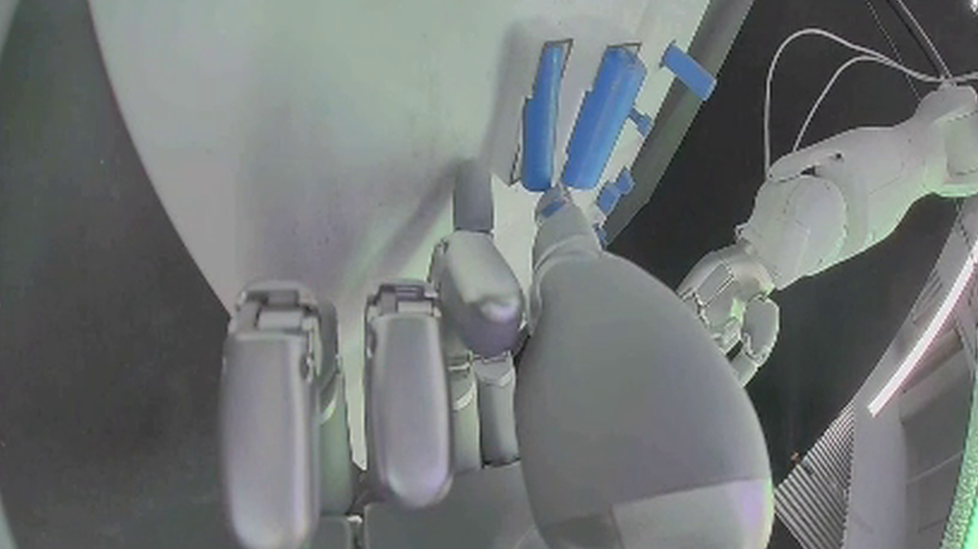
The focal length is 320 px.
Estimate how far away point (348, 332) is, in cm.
12.6
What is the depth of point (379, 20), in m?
0.06
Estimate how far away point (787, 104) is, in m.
0.51
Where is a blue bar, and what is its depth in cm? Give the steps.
Location: (602, 111)
Opposite edges: (581, 109), (621, 127)
Span in the image = sqrt((621 - 581)^2 + (127 - 109)^2) = 44 px
Physical span ≈ 2.0 cm
Distance from the camera = focal length * physical span / span in the image = 320 * 2.0 / 44 = 14.5 cm
